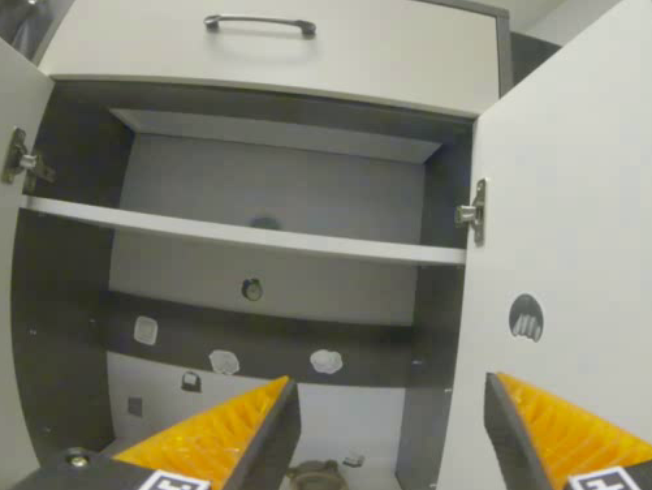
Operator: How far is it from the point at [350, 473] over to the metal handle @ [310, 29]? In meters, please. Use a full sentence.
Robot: The vector from the point at [350, 473] to the metal handle @ [310, 29] has a length of 0.737m.
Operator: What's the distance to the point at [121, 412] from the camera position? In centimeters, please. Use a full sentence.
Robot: In camera coordinates, the point at [121, 412] has a depth of 61.8cm.
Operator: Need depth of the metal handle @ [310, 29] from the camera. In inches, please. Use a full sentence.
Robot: The distance between the lens and the metal handle @ [310, 29] is 14.1in.
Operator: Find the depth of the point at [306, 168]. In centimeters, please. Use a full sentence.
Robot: From the viewpoint of this photo, the point at [306, 168] is 64.2cm away.
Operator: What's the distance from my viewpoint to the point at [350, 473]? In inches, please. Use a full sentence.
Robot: From where the picture was taken, the point at [350, 473] is about 24.7in away.
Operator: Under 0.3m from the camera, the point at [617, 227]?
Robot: yep
